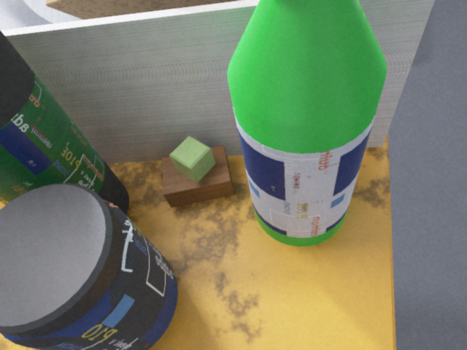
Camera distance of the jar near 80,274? 12.9 centimetres
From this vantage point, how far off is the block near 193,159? 22.1 centimetres
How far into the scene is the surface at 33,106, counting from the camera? 16.1 centimetres
